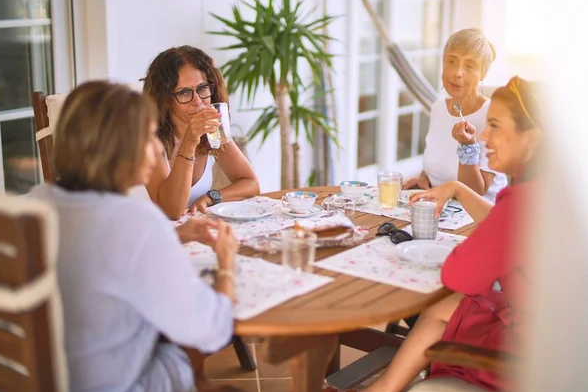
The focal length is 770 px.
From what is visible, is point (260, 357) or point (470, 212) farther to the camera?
point (260, 357)

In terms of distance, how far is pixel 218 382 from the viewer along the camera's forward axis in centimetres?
288

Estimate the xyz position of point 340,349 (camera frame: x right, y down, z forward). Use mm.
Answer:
(186, 615, 3091)

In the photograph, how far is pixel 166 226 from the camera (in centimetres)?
150

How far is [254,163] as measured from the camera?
179 inches

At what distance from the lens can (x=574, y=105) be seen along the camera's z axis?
1310 mm

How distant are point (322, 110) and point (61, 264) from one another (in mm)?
3398

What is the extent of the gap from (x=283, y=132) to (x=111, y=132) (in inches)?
103

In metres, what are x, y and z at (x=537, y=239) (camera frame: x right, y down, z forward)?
(0.42, 0.07, 1.32)

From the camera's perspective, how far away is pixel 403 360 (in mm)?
2035

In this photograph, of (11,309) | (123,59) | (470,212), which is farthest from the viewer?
(123,59)

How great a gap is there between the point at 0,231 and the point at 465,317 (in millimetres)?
1198

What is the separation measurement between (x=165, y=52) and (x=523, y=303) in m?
1.51

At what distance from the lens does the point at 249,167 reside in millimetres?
2810

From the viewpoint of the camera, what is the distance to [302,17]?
4677mm

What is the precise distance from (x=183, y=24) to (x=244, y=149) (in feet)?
2.32

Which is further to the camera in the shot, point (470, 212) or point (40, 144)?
point (40, 144)

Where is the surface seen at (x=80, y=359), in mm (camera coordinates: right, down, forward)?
(-418, 320, 1508)

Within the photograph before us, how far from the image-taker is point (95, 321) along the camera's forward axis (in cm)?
149

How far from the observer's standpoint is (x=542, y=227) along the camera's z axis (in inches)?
51.6

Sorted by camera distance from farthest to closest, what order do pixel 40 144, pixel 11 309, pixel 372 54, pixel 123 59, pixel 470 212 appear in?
pixel 372 54
pixel 123 59
pixel 40 144
pixel 470 212
pixel 11 309

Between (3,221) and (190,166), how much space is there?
1211mm

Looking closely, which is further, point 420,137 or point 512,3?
point 420,137
